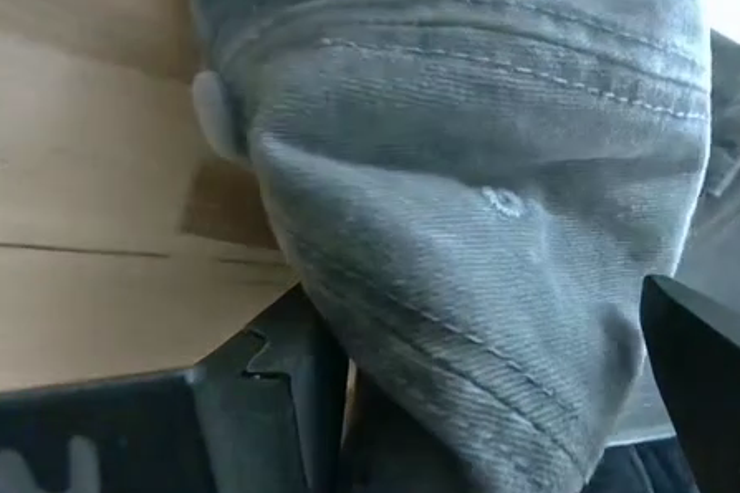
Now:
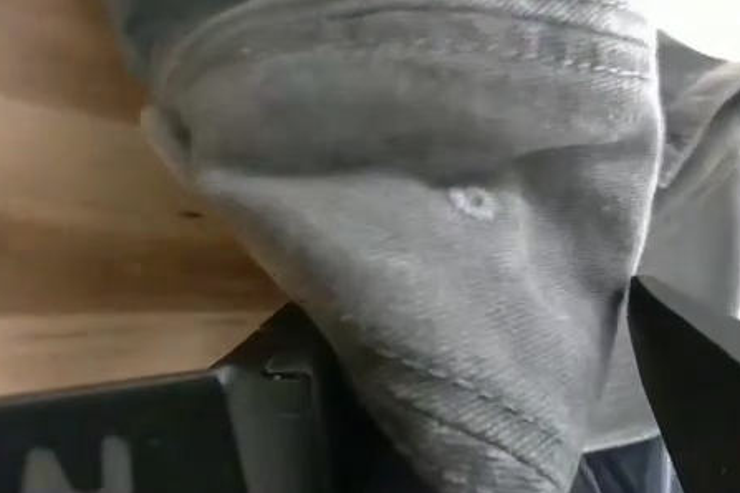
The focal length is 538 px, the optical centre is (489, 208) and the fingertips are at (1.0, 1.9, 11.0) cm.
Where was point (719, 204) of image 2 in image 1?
out of view
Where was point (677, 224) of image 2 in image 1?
[728, 230]
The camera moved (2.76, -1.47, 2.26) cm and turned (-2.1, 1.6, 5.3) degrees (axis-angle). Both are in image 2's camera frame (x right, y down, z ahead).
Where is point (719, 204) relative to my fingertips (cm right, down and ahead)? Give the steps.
In image 1: out of view, so can't triangulate
Estimated depth: about 22.9 cm
Right of the camera = (x - centre x) * depth / focal length = (719 - 489) * 22.9 / 538 = 9.8 cm
Down from the camera = (y - centre y) * depth / focal length = (204 - 208) * 22.9 / 538 = -0.2 cm
From the fingertips = (right, down, depth) - fingertips = (9.8, -0.2, 22.9) - (1.0, 1.9, 11.0) = (8.8, -2.1, 11.9) cm
Between the fingers? no
